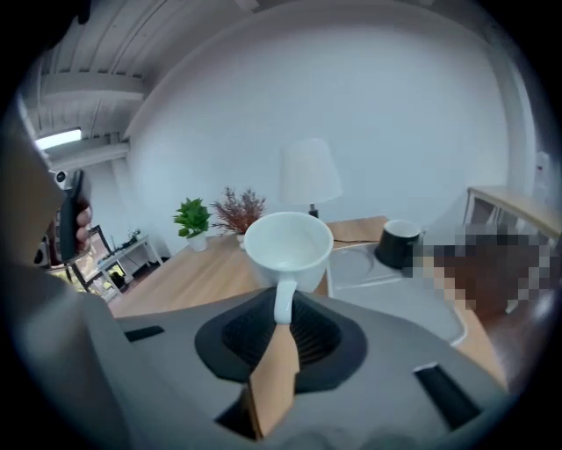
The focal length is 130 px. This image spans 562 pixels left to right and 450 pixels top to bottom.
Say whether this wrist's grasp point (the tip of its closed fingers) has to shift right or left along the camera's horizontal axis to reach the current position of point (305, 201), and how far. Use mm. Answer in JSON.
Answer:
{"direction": "right", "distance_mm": 70}

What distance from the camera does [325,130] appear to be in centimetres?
78.2

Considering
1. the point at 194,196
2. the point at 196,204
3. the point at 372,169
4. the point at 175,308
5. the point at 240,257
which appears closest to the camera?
the point at 175,308

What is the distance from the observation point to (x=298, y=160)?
329 mm

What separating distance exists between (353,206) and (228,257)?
2.983 ft

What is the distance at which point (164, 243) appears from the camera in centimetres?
212.1

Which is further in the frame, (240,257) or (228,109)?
(228,109)

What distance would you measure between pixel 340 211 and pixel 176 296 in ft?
3.57

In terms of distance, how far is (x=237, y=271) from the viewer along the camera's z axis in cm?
44.9

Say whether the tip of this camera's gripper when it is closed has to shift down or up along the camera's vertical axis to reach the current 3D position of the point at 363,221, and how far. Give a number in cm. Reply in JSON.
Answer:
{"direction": "up", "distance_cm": 6.5}

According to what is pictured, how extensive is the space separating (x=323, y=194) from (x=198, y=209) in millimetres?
635

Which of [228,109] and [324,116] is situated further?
[228,109]

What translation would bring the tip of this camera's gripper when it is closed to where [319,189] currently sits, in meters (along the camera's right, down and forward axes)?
(0.105, -0.141, 0.221)

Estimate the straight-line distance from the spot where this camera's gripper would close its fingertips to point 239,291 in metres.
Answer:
0.31

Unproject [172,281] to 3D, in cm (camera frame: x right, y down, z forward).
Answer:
(-46.1, 24.7, 44.1)

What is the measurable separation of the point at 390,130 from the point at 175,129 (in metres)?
2.08

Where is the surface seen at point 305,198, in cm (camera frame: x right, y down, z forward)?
(6.3, -6.7, 34.1)

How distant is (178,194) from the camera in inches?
57.60

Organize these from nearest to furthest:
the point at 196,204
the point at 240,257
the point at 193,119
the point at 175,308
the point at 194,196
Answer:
the point at 175,308 < the point at 240,257 < the point at 196,204 < the point at 193,119 < the point at 194,196

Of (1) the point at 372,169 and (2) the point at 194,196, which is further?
(2) the point at 194,196

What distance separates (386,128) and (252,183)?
44.10 inches

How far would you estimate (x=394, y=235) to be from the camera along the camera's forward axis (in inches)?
7.56

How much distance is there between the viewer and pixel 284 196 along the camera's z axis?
38.4cm

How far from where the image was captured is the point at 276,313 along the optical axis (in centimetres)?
9.4

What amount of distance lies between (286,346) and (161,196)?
7.931 ft

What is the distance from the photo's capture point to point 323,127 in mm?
775

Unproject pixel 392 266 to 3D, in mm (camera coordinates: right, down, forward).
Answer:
(214, 83, 205)
